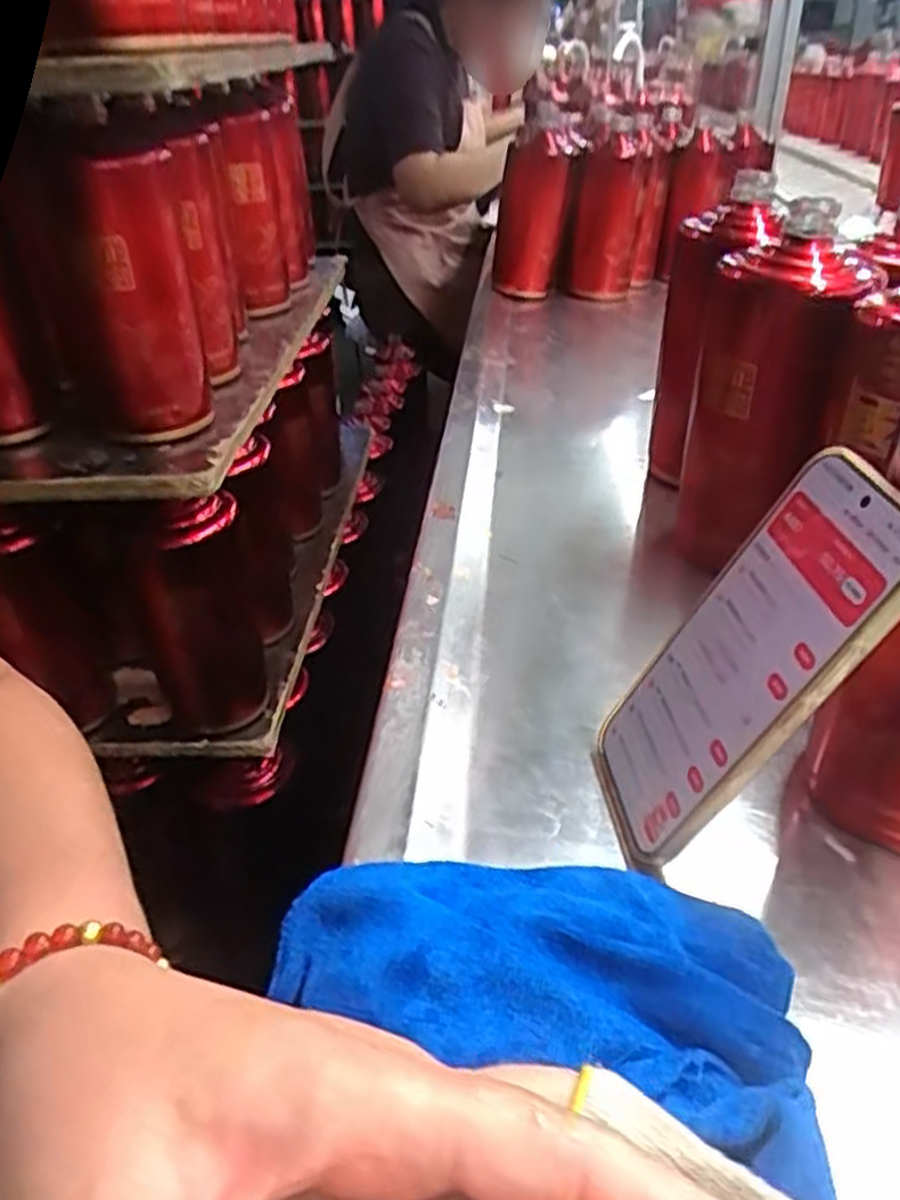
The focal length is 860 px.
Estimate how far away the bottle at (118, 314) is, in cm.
52.8
